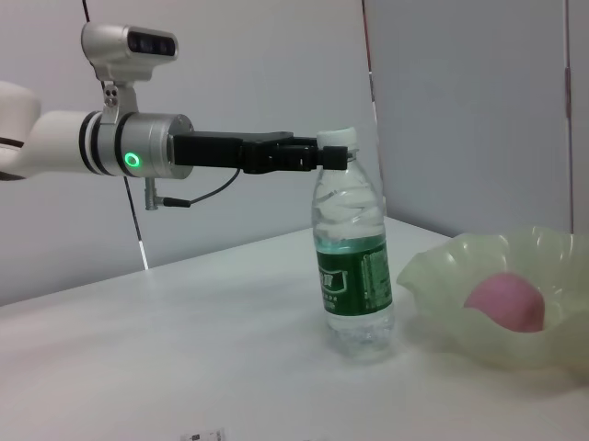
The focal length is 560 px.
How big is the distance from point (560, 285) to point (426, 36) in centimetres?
37.2

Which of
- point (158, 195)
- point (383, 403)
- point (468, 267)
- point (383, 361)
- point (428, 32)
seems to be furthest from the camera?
point (158, 195)

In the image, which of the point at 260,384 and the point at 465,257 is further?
the point at 465,257

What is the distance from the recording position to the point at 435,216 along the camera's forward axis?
80.9 centimetres

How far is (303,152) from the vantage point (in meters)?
0.435

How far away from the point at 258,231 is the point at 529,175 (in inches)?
16.78

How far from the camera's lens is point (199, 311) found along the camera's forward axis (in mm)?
632

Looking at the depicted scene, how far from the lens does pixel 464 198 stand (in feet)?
2.408

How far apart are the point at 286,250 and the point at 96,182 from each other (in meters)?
0.286

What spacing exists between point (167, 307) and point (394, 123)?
44.3 cm

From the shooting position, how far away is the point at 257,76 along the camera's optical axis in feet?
2.734

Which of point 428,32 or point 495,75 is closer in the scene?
point 495,75

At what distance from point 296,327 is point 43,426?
235mm

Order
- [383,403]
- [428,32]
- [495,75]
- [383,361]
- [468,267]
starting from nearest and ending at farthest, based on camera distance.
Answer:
[383,403]
[383,361]
[468,267]
[495,75]
[428,32]

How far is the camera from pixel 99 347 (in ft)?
1.891

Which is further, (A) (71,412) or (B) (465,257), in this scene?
(B) (465,257)

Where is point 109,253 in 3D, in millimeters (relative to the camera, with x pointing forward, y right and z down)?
(819, -280, 46)

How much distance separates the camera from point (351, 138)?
438 mm

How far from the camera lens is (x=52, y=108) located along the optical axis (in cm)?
75.3

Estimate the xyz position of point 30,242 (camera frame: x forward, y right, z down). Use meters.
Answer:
(0.779, -0.374, 0.028)

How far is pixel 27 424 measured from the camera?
0.450 metres

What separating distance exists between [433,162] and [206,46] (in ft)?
1.188

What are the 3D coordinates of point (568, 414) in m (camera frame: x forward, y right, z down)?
(0.371, 0.176, 0.128)
